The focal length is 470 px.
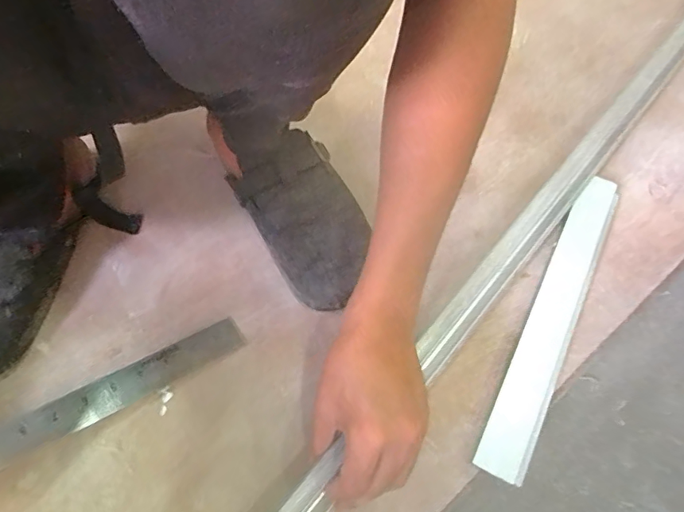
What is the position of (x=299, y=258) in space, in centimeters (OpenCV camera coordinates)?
(-4.3, 0.3, 47.4)

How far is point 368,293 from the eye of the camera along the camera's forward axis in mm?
344

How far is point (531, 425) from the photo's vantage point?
41.5cm

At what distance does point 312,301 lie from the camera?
0.47 metres

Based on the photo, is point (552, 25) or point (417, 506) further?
point (552, 25)

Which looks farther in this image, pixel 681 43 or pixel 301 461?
pixel 681 43

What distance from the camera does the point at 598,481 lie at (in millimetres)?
444

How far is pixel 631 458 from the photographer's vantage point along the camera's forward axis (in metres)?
0.45

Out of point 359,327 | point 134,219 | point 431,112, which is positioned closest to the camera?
point 431,112

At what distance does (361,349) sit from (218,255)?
0.814 feet

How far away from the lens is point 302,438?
1.414 ft

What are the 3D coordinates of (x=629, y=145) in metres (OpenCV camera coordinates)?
(0.361, -0.138, 0.584)

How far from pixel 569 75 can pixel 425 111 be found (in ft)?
1.47

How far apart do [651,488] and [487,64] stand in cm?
42.4

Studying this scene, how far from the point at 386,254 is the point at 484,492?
0.27 metres

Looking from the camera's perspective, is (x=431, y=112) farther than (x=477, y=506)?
No

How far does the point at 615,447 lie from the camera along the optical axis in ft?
1.51

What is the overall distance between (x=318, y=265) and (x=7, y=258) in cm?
30.7

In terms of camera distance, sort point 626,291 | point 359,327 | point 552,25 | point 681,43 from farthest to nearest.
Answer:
point 552,25 → point 681,43 → point 626,291 → point 359,327

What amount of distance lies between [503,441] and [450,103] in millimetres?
290

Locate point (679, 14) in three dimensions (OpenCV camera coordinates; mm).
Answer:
(488, -349, 673)

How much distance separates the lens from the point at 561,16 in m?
0.72

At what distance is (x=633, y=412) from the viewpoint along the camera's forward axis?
47.6 centimetres
